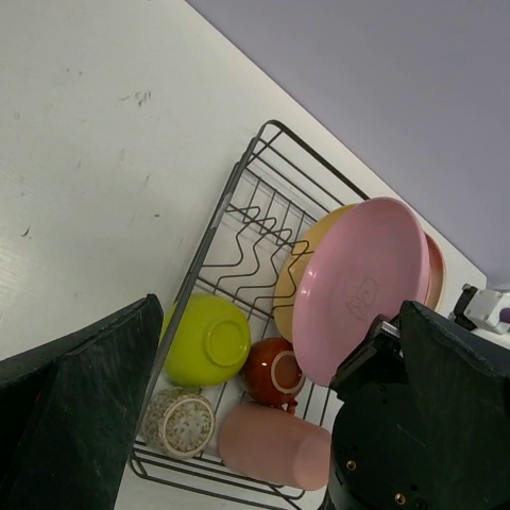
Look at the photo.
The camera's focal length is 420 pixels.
Q1. What's the straight-line gap from fingertip to the red-brown mug at (272, 374) in centimetres? Tell me briefly.
A1. Around 35.4 cm to the red-brown mug at (272, 374).

Q2. Left or right: which way must the jaws travel to line up with the pink plate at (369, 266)? Tell me briefly.
A2. Right.

Q3. How far is the lime-green bowl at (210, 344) from where the fingertips are in centimetres? Tell me briefly.
A3. About 31.0 cm.

Q4. Exercise: find the lateral displacement from the fingertips to the salmon-pink cup at (268, 445). In centimetres, please. Tell me briefly.
A4. From here, 2.4 cm left.

Q5. From where this photo was taken, how far away is the salmon-pink cup at (268, 445) in centimetres? Answer in a sentence.
A5. It's roughly 43.4 cm from the lens.

